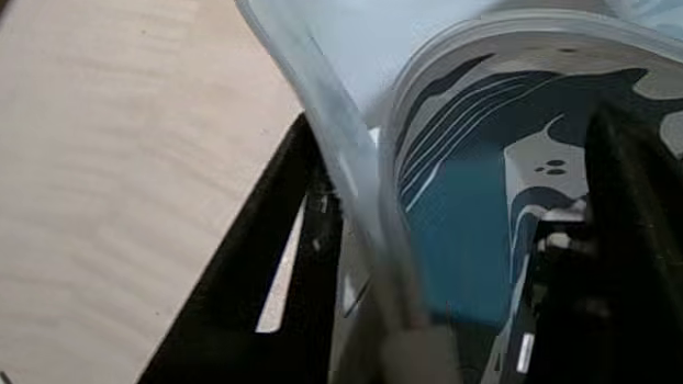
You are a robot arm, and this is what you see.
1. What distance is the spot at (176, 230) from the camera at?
roughly 0.299 meters
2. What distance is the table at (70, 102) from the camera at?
roughly 0.312 meters
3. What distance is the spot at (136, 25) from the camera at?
roughly 0.321 meters
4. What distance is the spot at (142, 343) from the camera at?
roughly 0.287 meters
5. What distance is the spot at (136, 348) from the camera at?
roughly 0.287 meters
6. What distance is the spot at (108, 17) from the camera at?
roughly 0.322 meters
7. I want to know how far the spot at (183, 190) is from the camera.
roughly 0.303 meters
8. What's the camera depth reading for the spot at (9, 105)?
roughly 0.312 meters
